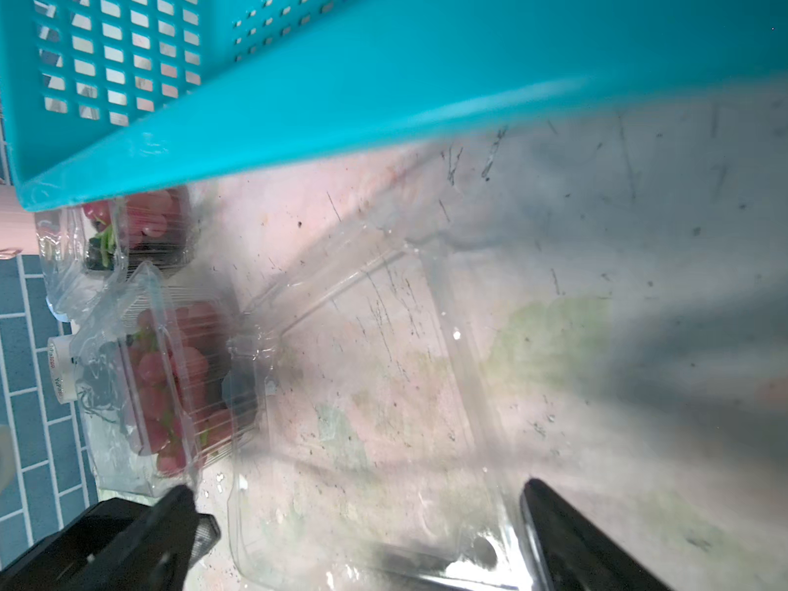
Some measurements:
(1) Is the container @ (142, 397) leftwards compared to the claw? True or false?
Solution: True.
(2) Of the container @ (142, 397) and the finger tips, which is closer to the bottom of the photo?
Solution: The finger tips.
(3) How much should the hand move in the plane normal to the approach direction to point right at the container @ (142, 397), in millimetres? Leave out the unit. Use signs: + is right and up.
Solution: [-126, -51]
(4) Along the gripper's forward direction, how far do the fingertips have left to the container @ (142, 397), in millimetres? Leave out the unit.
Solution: 94
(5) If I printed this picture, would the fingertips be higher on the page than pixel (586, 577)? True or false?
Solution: True.
